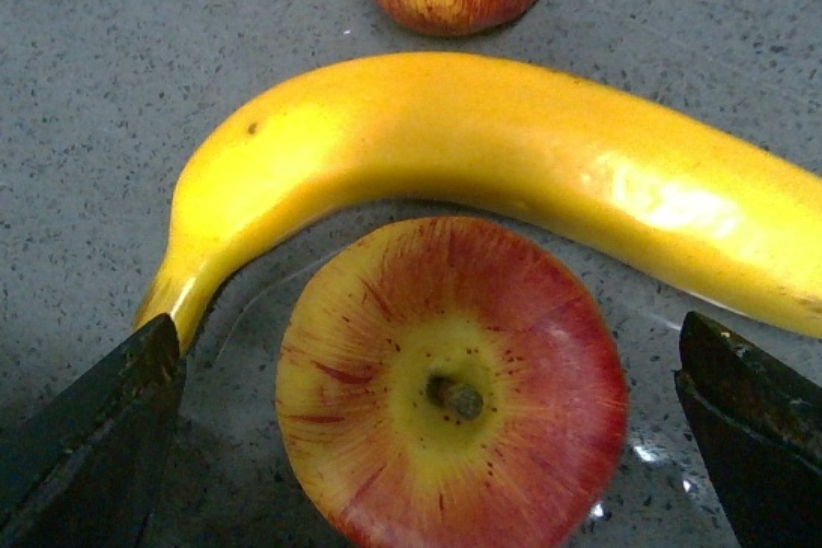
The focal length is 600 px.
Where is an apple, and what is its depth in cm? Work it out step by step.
Location: (452, 396)
Edge pixels: (277, 381), (624, 381)
Size in pixels = 624 - 277 = 347 px
True size: about 6.2 cm
Depth = focal length * true size / size in pixels = 600 * 6.2 / 347 = 10.7 cm
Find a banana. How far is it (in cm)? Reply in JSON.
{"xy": [569, 155], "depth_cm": 14.3}
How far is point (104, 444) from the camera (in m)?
0.07
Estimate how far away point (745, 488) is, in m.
0.08
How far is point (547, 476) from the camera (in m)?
0.10
